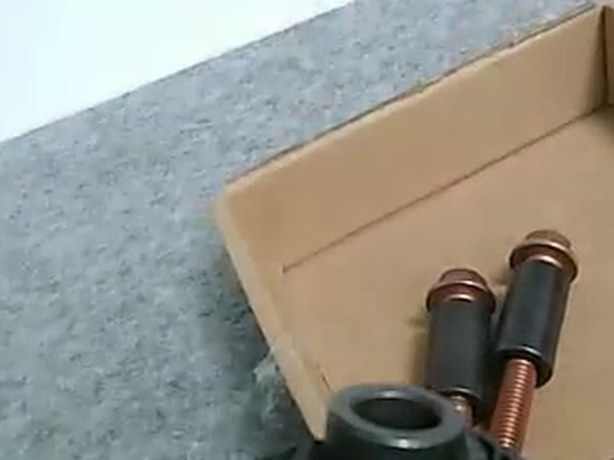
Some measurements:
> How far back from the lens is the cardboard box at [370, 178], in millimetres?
about 299 millimetres
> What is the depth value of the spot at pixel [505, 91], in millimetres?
about 299 millimetres
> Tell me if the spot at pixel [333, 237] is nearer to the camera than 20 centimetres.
no
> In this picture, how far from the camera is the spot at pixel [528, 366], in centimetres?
about 22.6 centimetres
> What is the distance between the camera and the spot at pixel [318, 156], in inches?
about 11.4 inches
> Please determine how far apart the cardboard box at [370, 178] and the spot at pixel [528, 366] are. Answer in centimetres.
about 9.8 centimetres
